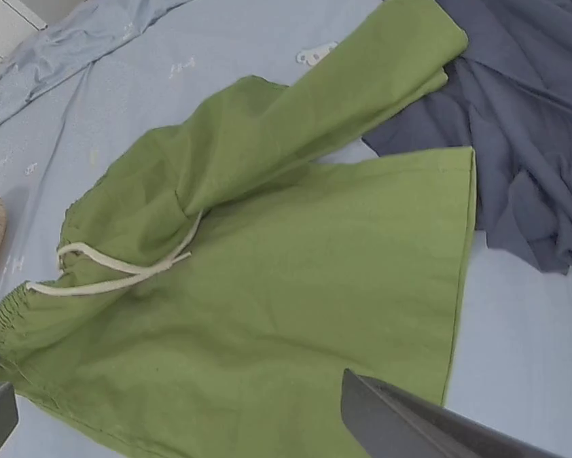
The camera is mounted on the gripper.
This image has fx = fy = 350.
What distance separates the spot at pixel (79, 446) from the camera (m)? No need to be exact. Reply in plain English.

Looks like 0.29 meters.

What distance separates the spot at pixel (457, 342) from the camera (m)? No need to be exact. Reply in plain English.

Looks like 0.23 meters.

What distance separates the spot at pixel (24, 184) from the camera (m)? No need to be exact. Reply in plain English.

Looks like 0.57 meters.

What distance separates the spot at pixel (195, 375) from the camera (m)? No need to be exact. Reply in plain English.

Looks like 0.28 meters.

